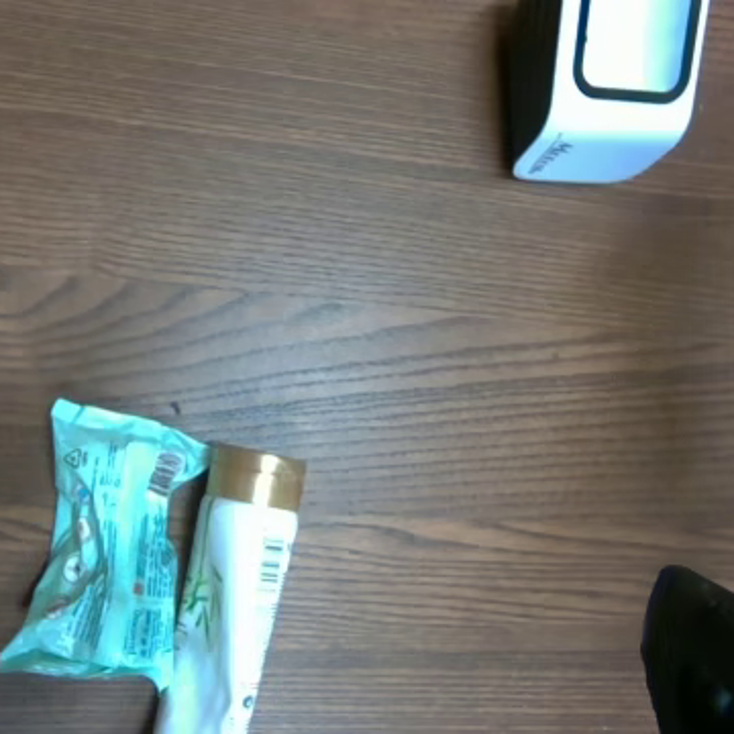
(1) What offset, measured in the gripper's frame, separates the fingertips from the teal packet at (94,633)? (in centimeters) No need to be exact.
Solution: left by 9 centimetres, then down by 17 centimetres, then forward by 15 centimetres
